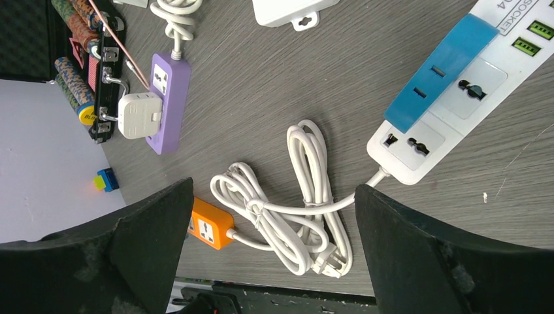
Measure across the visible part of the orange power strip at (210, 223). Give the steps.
True span ≈ 5.9 cm
Endpoints: (202, 241), (218, 208)
Span in the image = √((218 − 202)² + (241 − 208)²) = 37 px
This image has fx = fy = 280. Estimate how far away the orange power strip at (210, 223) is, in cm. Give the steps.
Depth = focal length × true span ÷ span in the image = 280 × 5.9 ÷ 37 = 44.6 cm
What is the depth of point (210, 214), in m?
0.431
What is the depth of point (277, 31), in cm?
28.9
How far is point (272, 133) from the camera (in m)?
0.333
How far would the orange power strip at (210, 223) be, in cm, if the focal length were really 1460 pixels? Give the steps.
Depth = focal length × true span ÷ span in the image = 1460 × 5.9 ÷ 37 = 232.8 cm
